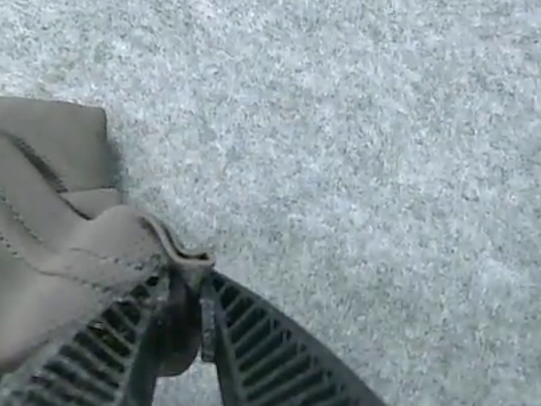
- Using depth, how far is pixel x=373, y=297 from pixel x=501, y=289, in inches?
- Approximately 1.6 in
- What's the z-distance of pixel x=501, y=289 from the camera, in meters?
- Approximately 0.196 m
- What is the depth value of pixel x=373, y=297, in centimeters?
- Approximately 19.0 cm
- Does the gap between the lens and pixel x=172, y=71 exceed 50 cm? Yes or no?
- No
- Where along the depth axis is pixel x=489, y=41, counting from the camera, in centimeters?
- Approximately 22.1 cm
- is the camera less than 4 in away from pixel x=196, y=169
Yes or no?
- No
